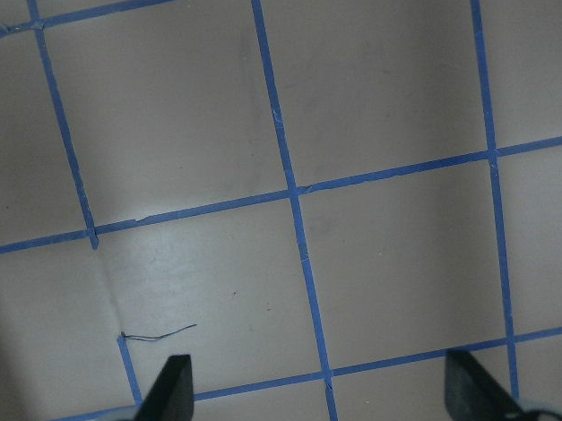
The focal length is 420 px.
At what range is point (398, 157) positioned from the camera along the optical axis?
19.02 inches

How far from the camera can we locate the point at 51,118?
1.541ft

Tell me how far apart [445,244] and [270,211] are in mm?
217

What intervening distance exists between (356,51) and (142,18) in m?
0.235

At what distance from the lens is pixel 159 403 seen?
0.114 m

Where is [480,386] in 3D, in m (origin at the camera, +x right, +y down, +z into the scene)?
(0.057, 0.051, 0.118)

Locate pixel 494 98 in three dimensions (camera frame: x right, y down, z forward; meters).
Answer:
(0.243, -0.128, 0.471)

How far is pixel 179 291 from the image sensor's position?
51.2cm

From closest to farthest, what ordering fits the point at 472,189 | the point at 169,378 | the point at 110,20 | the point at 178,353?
the point at 169,378 → the point at 110,20 → the point at 472,189 → the point at 178,353

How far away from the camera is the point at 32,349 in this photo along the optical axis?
20.61 inches

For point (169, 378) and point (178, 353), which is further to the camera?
point (178, 353)

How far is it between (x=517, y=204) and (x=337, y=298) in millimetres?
244

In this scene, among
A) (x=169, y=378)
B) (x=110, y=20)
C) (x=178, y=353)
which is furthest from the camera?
(x=178, y=353)

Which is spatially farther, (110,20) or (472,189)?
(472,189)

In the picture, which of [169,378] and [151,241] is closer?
[169,378]

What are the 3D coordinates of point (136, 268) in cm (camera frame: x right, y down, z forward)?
(-17.5, 7.0, 50.5)

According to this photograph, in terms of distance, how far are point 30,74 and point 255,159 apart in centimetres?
26.5

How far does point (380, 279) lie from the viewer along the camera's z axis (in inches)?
20.14

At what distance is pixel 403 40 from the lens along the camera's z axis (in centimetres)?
45.8

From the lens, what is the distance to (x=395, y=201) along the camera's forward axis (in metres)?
0.493

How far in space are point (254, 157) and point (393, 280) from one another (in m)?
0.228

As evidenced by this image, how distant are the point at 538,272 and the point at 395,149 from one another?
240 mm

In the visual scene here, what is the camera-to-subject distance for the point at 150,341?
523 mm
